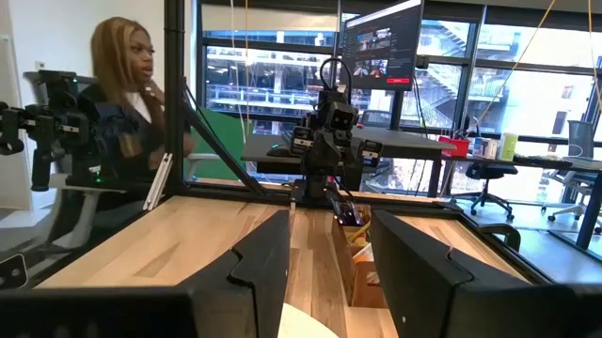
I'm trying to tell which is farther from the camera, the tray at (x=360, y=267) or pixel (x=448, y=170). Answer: pixel (x=448, y=170)
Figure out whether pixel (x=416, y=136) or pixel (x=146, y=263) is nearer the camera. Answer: pixel (x=146, y=263)
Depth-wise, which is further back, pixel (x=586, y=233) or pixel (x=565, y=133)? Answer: pixel (x=565, y=133)
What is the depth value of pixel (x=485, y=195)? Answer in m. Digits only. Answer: 3.51
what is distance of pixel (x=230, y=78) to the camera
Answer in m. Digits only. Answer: 3.29
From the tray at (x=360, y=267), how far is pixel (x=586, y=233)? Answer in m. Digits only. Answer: 3.37
